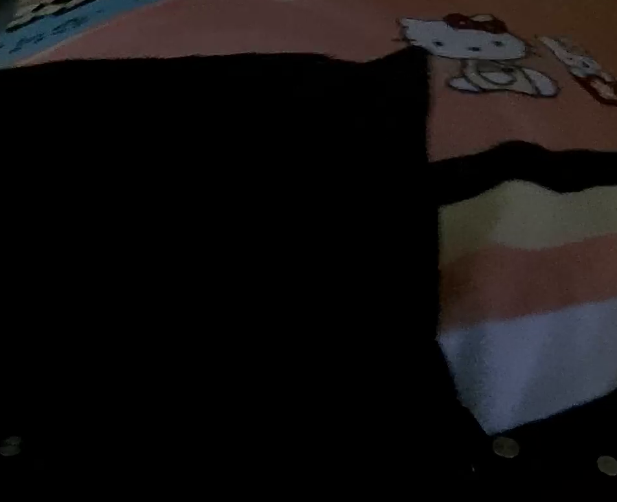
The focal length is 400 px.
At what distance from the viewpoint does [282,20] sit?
449mm

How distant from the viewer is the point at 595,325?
6.80 inches

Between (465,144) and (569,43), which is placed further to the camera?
(569,43)

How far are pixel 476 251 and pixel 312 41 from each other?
0.313 m

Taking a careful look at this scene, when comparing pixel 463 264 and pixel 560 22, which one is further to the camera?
pixel 560 22

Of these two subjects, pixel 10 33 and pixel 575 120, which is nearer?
pixel 575 120

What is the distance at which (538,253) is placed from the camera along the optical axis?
20.4 cm

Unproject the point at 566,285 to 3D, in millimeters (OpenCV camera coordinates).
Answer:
(146, 18, 191)

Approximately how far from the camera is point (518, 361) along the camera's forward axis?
0.171m

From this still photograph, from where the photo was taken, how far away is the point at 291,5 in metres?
0.478

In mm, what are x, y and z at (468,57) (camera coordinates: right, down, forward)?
(169, -196, 353)

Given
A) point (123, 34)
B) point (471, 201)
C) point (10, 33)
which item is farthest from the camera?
point (10, 33)

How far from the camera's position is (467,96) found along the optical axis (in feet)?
1.015

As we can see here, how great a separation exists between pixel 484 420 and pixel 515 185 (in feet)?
0.485

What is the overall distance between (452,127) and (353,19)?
0.792 feet

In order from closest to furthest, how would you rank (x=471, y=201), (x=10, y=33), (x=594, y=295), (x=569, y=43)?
(x=594, y=295)
(x=471, y=201)
(x=569, y=43)
(x=10, y=33)

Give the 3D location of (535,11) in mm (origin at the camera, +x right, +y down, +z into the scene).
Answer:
(329, -330, 420)

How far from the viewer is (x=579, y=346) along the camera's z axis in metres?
0.168

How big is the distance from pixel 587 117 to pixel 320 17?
33.3 centimetres

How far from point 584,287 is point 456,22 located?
0.372 metres

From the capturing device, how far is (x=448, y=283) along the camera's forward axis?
0.200 metres

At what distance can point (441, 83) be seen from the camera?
0.326 metres

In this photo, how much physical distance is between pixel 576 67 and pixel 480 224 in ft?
0.950
